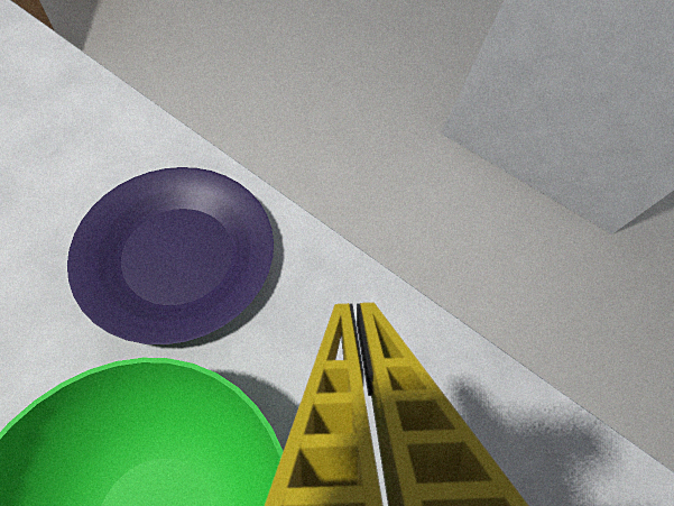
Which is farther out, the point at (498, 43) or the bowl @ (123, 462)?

point at (498, 43)

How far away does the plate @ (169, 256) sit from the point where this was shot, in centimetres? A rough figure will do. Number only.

35

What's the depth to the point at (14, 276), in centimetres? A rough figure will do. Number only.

33

